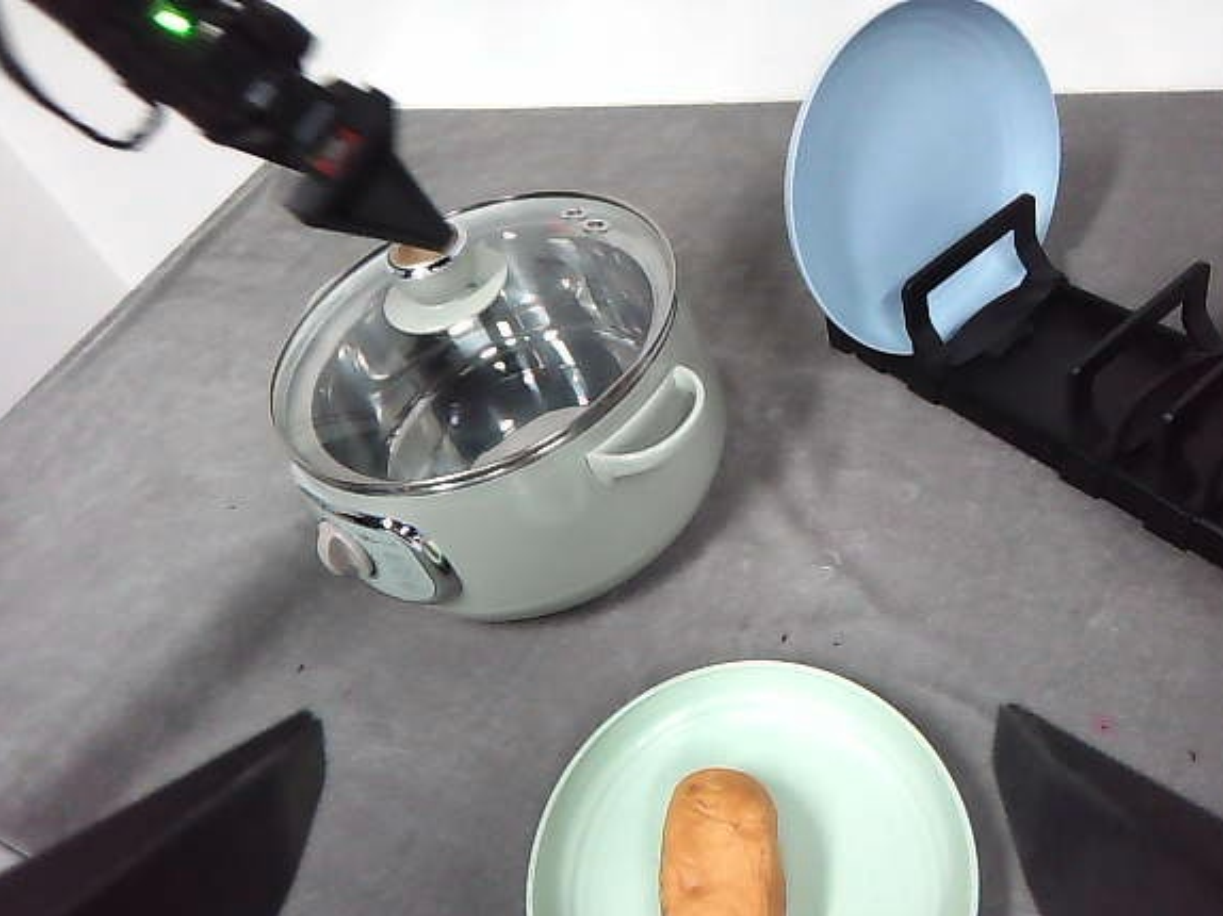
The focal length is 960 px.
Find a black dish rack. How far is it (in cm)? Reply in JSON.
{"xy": [1164, 420], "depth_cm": 45.6}
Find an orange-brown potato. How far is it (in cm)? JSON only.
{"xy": [719, 851], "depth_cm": 40.3}
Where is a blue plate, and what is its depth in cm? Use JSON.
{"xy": [927, 122], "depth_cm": 57.3}
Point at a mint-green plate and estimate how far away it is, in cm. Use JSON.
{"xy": [876, 836], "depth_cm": 43.3}
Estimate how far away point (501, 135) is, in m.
0.97
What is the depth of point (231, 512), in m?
0.71
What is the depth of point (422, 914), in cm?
47.7
